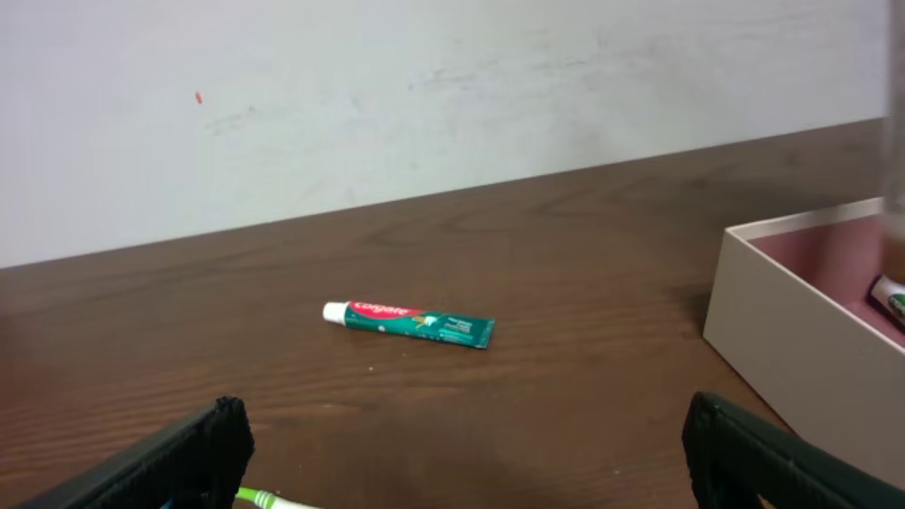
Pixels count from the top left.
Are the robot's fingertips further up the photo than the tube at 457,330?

No.

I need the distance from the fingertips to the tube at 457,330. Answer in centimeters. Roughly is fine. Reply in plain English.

From the fingertips, the distance to the tube at 457,330 comes to 27 cm.

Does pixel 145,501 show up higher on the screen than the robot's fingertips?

No.

